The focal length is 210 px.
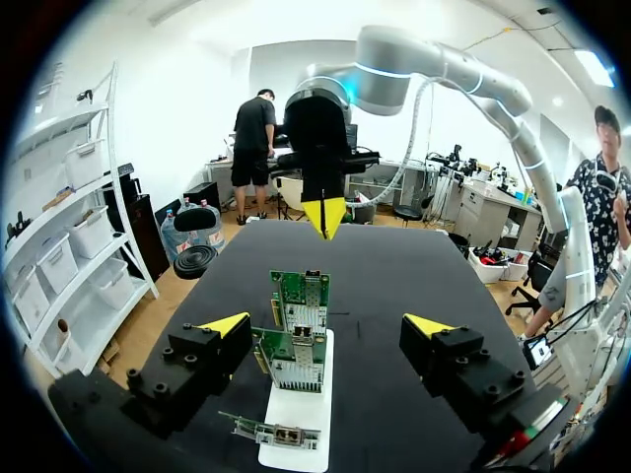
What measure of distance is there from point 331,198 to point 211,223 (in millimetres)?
1264

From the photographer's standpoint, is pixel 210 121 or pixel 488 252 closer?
pixel 488 252

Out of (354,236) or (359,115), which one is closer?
(354,236)

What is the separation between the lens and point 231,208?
9.348 ft

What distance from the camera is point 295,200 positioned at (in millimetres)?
1795

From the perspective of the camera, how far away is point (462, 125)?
215.7 centimetres

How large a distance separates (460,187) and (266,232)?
1976 millimetres

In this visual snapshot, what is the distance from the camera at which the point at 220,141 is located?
101.33 inches

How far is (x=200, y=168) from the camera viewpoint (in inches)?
90.22

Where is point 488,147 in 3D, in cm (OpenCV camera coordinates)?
(245.1, -140.6, 214.8)

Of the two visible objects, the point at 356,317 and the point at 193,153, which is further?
the point at 193,153

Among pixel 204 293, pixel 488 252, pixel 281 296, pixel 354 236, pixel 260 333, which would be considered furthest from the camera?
pixel 488 252

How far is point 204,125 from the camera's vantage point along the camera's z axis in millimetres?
2127

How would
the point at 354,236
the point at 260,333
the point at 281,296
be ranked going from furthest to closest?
1. the point at 354,236
2. the point at 281,296
3. the point at 260,333

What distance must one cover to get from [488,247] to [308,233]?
6.041ft

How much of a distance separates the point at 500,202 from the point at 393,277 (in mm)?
1765

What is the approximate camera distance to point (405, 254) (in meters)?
0.525

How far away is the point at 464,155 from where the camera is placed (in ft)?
7.653

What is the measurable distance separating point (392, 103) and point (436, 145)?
2845 mm

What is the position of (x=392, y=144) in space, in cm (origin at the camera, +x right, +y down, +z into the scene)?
(94.4, -134.6, 256.0)

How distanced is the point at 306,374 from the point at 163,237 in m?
2.012

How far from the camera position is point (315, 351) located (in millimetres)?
154

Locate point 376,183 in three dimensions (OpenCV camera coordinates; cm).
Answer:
(66.3, -74.4, 257.1)
